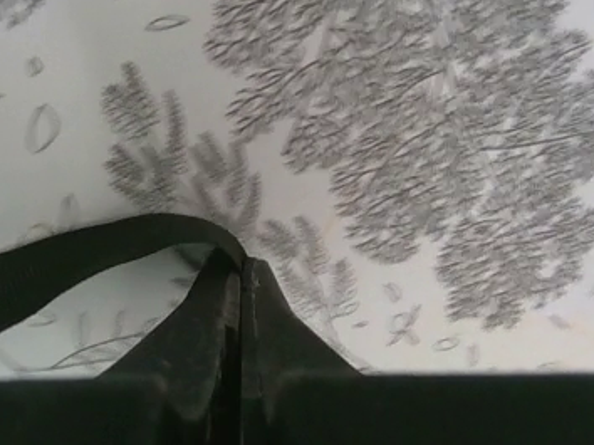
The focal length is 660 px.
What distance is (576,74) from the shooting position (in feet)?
0.579

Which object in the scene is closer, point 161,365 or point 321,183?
point 161,365

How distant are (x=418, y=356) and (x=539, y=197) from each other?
5.6 centimetres

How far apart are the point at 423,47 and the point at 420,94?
11mm

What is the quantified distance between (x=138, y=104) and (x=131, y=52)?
0.011 metres

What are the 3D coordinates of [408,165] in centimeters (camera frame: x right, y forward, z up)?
(2.7, 16.4, 1.4)

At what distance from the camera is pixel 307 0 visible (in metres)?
0.136

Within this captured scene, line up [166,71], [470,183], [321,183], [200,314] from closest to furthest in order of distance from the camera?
[200,314] < [166,71] < [321,183] < [470,183]

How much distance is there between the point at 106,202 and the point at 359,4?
0.226 feet

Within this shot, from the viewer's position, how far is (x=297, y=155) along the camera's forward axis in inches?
5.89

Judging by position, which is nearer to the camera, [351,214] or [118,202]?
[118,202]

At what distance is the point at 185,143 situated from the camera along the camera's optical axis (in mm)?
137

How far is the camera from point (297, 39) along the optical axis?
13.8 centimetres

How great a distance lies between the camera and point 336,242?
0.538 ft

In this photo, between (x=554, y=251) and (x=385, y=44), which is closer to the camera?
(x=385, y=44)

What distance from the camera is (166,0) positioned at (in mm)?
123

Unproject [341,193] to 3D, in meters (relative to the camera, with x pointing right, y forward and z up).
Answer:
(0.010, 0.159, 0.007)

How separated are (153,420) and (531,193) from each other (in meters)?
0.167

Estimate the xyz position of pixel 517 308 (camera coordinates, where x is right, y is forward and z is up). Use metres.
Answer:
(0.065, 0.203, -0.025)

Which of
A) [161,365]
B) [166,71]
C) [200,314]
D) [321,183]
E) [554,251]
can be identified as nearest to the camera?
[161,365]

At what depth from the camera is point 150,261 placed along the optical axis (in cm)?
14.4

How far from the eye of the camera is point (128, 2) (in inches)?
4.74

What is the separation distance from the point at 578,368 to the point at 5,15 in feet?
0.668
